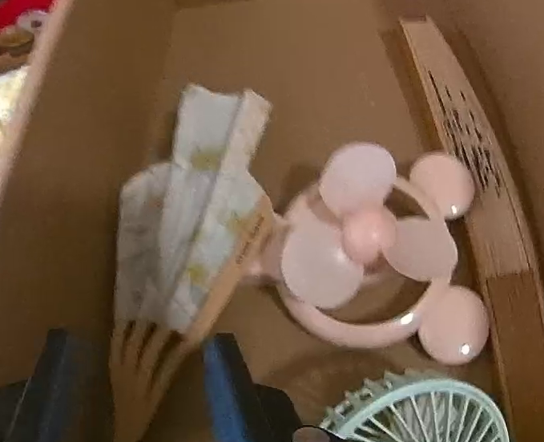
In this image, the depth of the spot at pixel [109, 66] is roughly 9.7 inches.
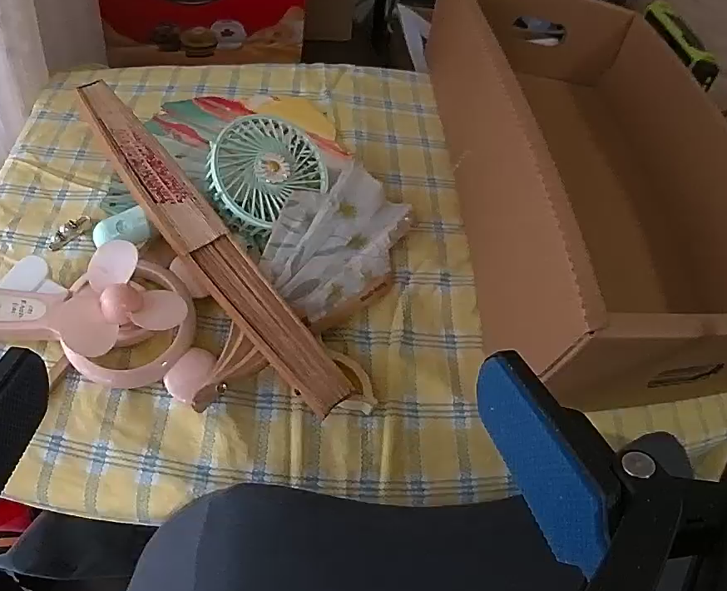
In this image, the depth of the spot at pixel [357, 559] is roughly 8.5 inches.
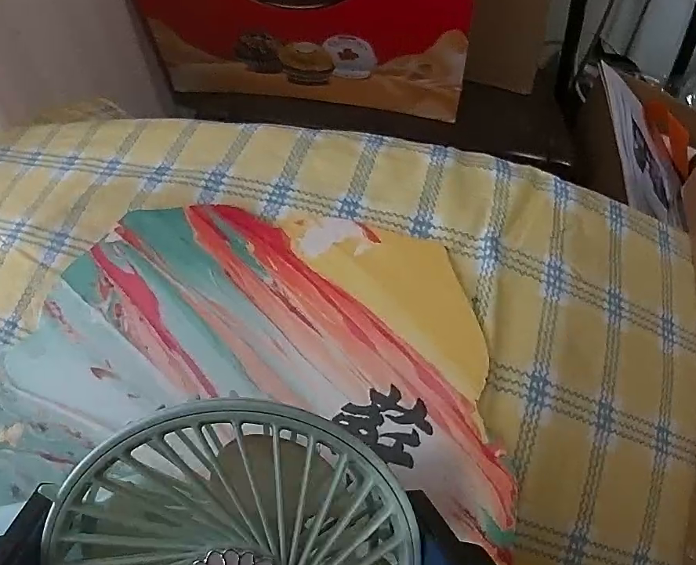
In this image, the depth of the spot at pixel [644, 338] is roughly 6.2 inches.
